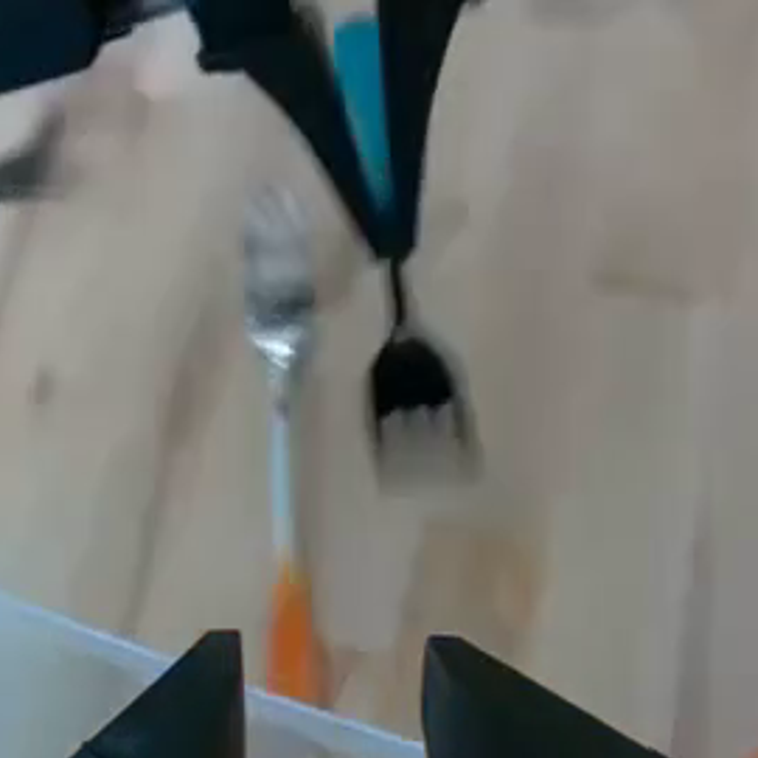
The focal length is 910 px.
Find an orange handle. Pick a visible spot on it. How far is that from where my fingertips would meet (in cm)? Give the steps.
Where the fingertips would meet: pixel (336, 673), depth: about 11.0 cm
Orange handle: pixel (296, 658), depth: about 31.3 cm
Ahead = object depth - fingertip depth = 31.3 - 11.0 = 20.3 cm
Right of the fingertips: about 0.5 cm
Down from the fingertips: about 3.0 cm
Distance = sqrt(ahead^2 + right^2 + down^2) = sqrt(20.3^2 + 0.5^2 + 3.0^2) = 20.5 cm
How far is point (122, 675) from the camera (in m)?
0.333
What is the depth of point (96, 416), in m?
0.377
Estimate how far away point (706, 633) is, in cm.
27.3
